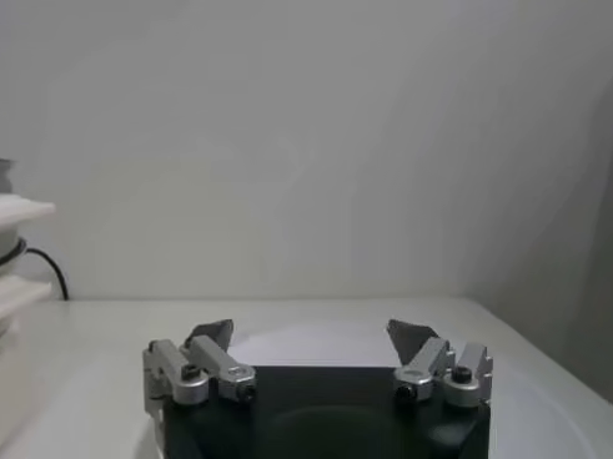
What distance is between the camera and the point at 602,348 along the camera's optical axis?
0.697 m

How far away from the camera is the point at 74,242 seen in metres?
0.598

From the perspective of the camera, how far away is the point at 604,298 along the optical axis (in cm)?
67.8

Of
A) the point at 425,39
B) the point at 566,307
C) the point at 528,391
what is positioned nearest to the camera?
the point at 528,391

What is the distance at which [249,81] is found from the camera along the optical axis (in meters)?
0.568

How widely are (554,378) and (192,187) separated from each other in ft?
1.656

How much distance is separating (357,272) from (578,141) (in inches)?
15.08

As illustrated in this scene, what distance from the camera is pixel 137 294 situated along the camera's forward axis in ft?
2.042

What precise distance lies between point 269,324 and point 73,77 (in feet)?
1.426

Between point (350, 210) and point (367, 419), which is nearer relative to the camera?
point (367, 419)

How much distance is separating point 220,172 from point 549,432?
0.482 m

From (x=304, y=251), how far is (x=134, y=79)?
1.129 ft

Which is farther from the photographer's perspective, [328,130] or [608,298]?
[608,298]

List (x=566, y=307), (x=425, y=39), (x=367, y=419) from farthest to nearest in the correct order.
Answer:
(x=566, y=307), (x=425, y=39), (x=367, y=419)

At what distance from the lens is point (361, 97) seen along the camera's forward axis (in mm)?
583

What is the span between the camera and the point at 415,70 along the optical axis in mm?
580

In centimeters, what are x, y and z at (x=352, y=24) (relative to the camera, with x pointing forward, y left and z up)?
(56.0, -6.3, 28.1)

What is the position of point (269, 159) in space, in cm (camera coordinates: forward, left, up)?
(59.3, 5.5, 10.2)

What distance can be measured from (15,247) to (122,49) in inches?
13.50

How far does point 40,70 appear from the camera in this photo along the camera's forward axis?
54.9 cm

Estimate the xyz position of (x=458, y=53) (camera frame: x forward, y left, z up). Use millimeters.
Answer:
(579, -213, 248)

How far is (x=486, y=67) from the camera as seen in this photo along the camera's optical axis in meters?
0.586

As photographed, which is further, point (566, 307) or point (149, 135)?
point (566, 307)
